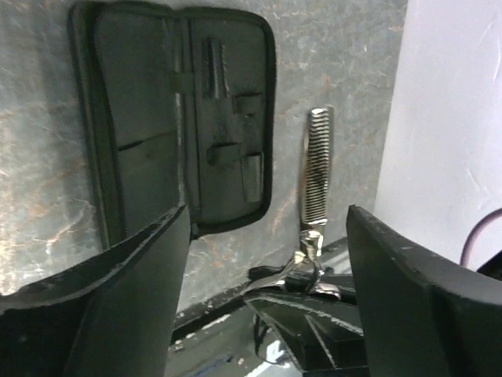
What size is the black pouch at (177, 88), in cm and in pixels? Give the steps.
Real size ≈ 21.0 cm
Endpoints: (167, 7), (196, 235)
Apparent size = √((196 − 167)² + (235 − 7)²) = 230 px
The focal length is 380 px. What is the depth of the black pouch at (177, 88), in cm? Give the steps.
Depth = focal length × real size ÷ apparent size = 380 × 21.0 ÷ 230 = 34.7 cm
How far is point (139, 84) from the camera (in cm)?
29.4
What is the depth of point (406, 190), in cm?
77.1
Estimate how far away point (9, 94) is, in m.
0.24
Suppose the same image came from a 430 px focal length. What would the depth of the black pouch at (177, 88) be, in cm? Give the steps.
Depth = focal length × real size ÷ apparent size = 430 × 21.0 ÷ 230 = 39.3 cm
